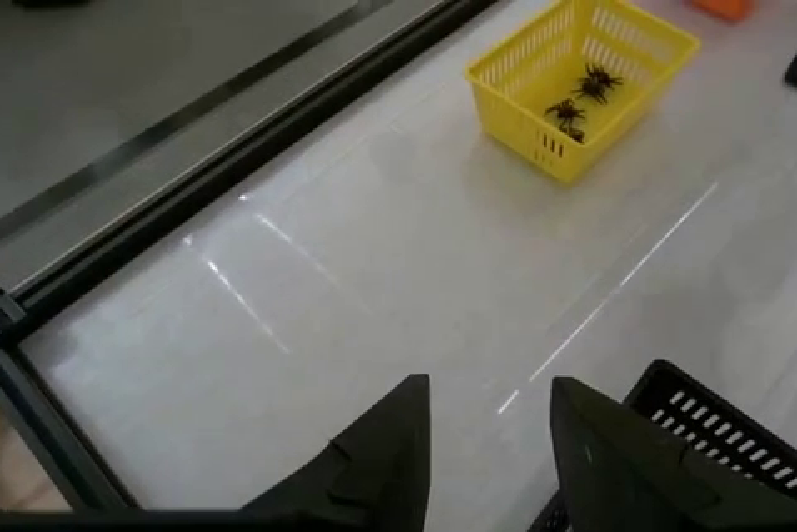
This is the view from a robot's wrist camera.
Relative to the jaws and in their own frame, the yellow basket seen at (589,32) is 11 centimetres right, 12 centimetres up and 41 centimetres forward.
Measured sideways from the fingers, the position of the black basket seen at (669,399) is 11 centimetres right.
Aiming the tool tip at the black spider seen at (562,109) without moving forward requires 9 centimetres right and 6 centimetres up.
The gripper's vertical error to the black basket seen at (669,399), expressed in its own frame, is 10 centimetres down.
